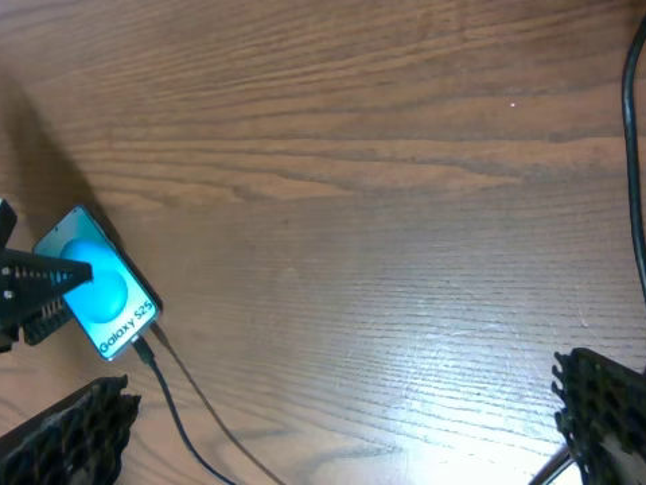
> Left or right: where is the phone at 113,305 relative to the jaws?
left
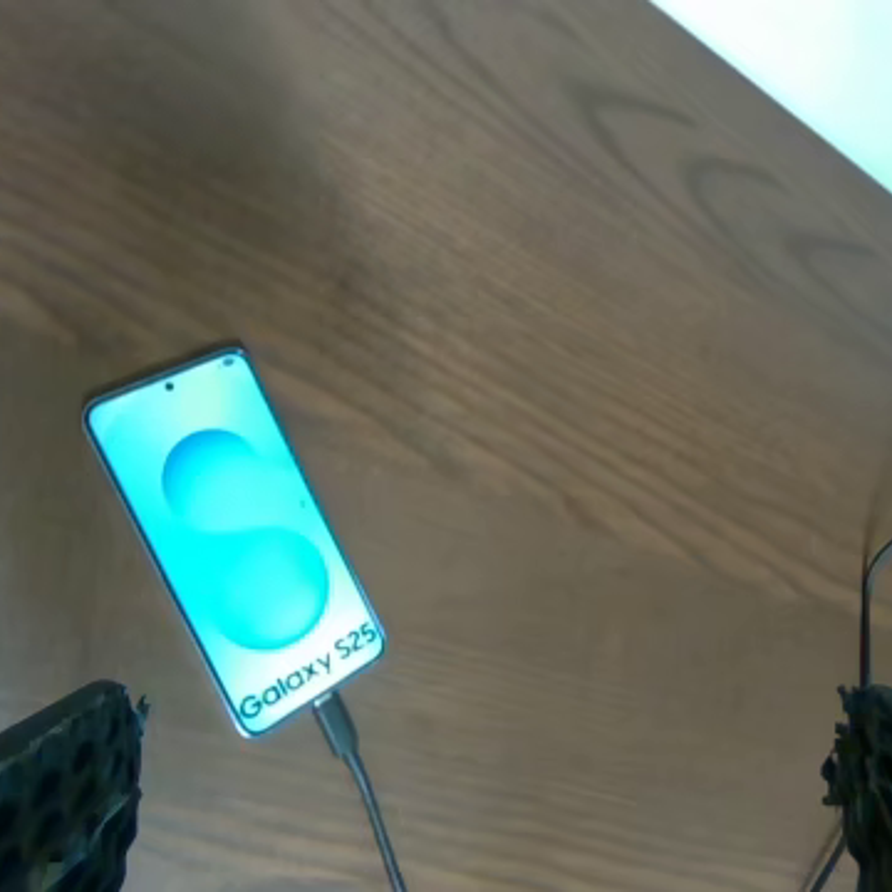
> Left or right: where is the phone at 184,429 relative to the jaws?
left
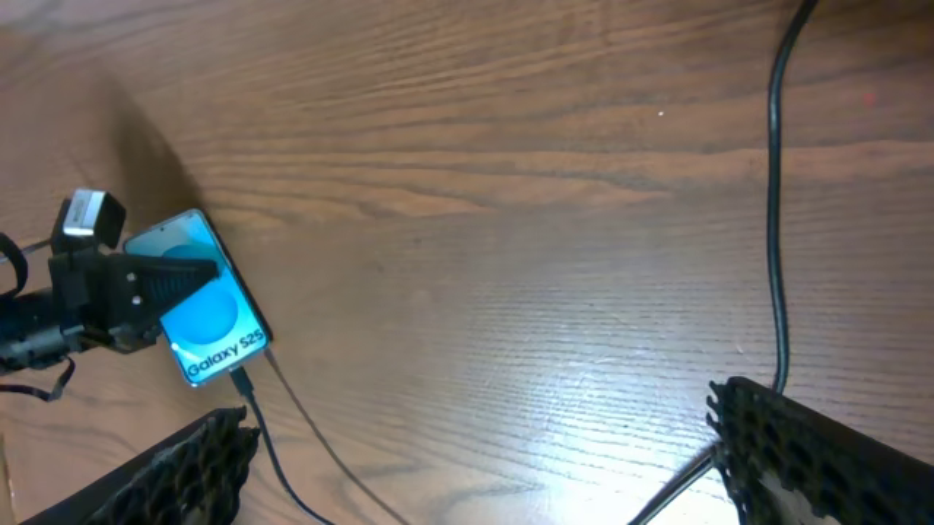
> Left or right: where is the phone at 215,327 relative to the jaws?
left
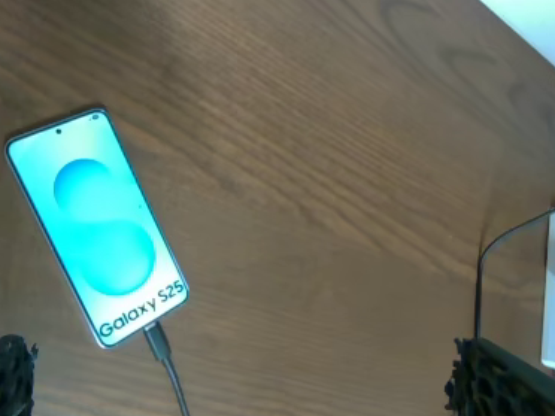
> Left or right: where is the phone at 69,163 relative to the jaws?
left
